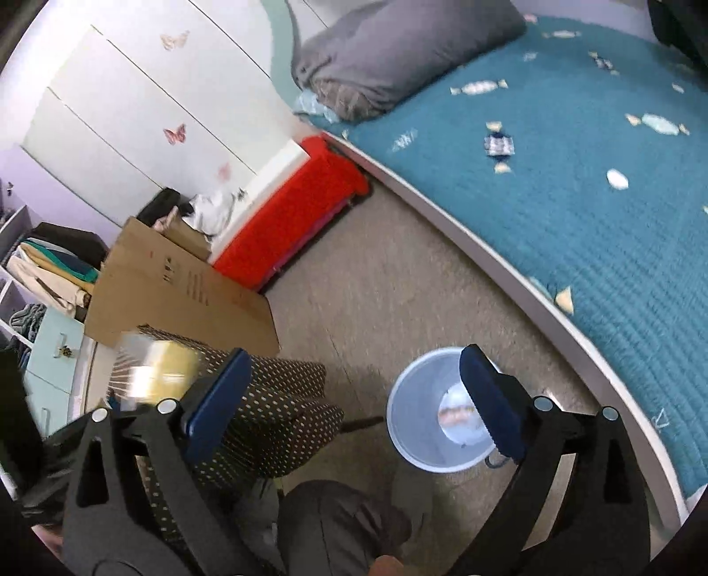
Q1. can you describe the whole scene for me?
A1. it's a bedroom seen from above, with a gripper reaching in from the bottom of the view. a bed with a blue-teal cover and a grey pillow is on the right, and a pale bucket sits on the floor beside it. on the left there's a cardboard box, a dark polka dot cloth, something fuzzy and red, and shelves with folded clothes.

Q2. what is distance of the point located at (x=288, y=213) to the camera
No need to be exact.
A2. 1182mm

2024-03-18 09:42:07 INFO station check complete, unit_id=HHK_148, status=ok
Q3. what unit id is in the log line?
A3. HHK_148

Q4. The cardboard box located at (x=177, y=288) farther than the teal quilt located at (x=575, y=200) by? No need to be exact.
A4. 553mm

Q5. Can you estimate how far the teal quilt located at (x=575, y=200) is from the point located at (x=288, y=213)? No need to be exact.
A5. 1097mm

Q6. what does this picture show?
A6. a gripper's view of a bedroom floor with a bucket next to a bed that has small wrapped items scattered on it.

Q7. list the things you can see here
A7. bed, grey pillow, bucket, cardboard box, polka dot cloth, clothes, candy-shaped wrapped items

